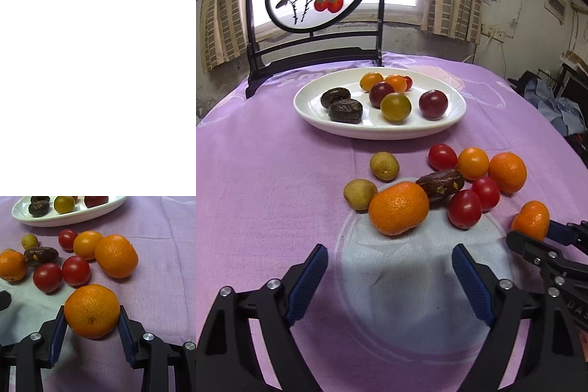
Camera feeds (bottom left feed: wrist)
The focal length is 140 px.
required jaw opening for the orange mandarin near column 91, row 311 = 41 mm
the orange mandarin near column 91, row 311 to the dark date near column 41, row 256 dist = 87 mm
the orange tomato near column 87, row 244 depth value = 160 mm
